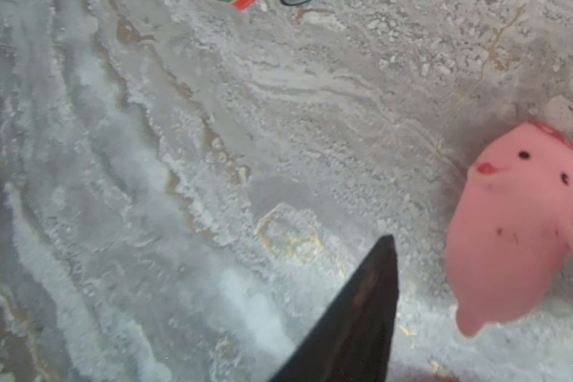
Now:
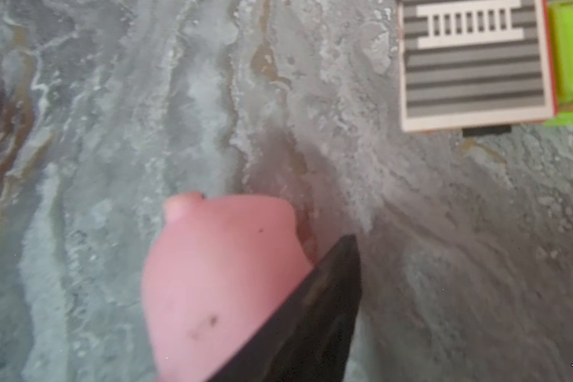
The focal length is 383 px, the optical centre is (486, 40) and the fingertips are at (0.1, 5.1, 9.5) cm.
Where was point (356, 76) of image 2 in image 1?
[199, 7]
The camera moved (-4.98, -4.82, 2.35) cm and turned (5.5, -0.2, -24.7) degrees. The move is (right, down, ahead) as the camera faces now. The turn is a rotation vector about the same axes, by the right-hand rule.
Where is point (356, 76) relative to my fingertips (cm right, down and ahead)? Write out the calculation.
In image 1: (199, 7)
Lens distortion: small
Without the rotation = (199, 7) rotated by (-5.5, 0.2, 24.7) degrees = (238, -71)
Disparity in y = -71 - 76 = -147 px
Pixels from centre = -71 - 40 = -111 px
Depth = (focal length * move down - pixels from centre * move ahead) / disparity = (383 * (-4.82) - (-111) * 2.35) / (-147) = (-1846.06 - (-260.85)) / (-147) = -1585.21 / (-147) = 10.8 cm
Right of the camera = (x - centre x) * depth / focal length = (356 - 486) * 10.8 / 383 = -3.7 cm
Down from the camera = (y - centre y) * depth / focal length = (76 - 40) * 10.8 / 383 = 1.0 cm
From the fingertips = (right, down, depth) - fingertips = (-3.7, 1.0, 10.8) - (0.1, 5.1, 9.5) = (-3.8, -4.1, 1.3) cm
Would closing now pinch that exact spot? no
